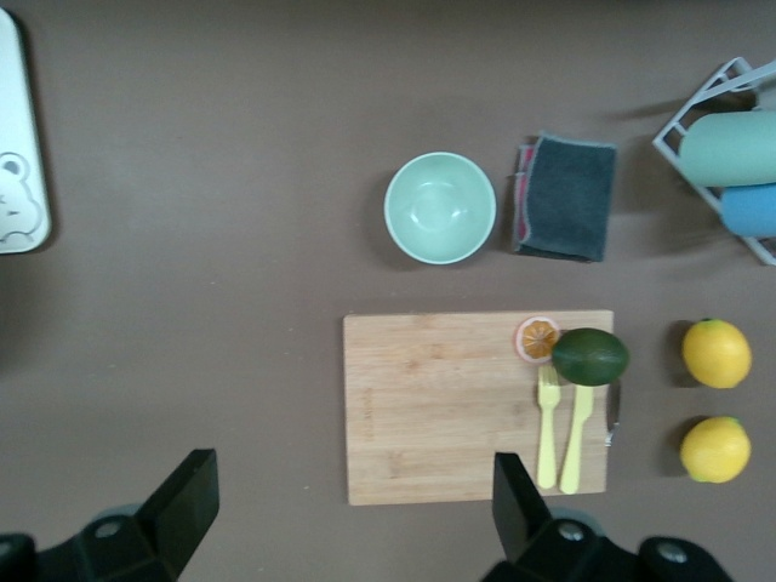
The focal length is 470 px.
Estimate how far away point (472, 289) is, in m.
0.572
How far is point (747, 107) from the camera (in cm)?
56.2
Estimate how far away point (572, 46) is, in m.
0.548
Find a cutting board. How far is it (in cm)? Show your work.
Position in the image: (440, 388)
Endpoints: (477, 313), (482, 499)
Apparent size = sqrt((482 - 477)**2 + (499 - 313)**2) = 186 px
Actual size ~ 23.7 cm
Distance from the camera = focal length * actual size / apparent size = 470 * 23.7 / 186 = 59.9 cm
